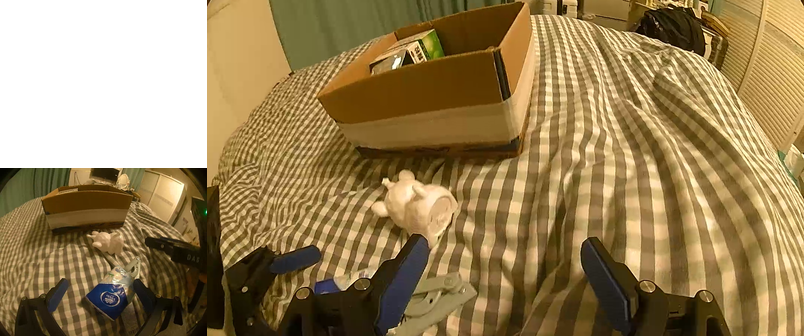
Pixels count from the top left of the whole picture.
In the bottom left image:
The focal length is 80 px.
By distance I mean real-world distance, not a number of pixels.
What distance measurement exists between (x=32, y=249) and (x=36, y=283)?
104 mm

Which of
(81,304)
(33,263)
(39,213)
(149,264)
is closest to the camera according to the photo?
(81,304)

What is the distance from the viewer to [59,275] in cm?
11.1

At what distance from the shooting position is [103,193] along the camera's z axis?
0.130m

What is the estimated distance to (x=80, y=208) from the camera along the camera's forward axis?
0.146m

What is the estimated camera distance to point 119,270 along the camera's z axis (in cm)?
11.9

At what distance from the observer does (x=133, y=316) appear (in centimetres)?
9.9

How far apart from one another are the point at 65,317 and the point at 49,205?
0.662ft

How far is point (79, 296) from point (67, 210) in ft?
0.548

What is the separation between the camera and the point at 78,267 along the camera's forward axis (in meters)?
0.134

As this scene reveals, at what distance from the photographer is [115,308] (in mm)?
83

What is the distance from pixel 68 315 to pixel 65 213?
190mm

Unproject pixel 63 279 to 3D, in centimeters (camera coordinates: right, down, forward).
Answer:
(-4.9, 3.0, 9.3)

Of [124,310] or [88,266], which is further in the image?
[88,266]

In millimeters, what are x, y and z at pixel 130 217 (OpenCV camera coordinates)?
(114, -146, 259)

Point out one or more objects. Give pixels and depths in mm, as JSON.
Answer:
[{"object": "grey clip", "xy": [133, 267], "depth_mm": 152}, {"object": "bed", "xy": [32, 248], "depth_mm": 142}, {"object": "tissue pack", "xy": [111, 294], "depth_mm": 92}, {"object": "white figurine", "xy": [108, 243], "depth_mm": 159}, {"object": "cardboard box", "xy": [86, 207], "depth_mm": 147}]

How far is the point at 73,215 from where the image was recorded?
0.155m

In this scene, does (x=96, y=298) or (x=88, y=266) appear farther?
(x=88, y=266)
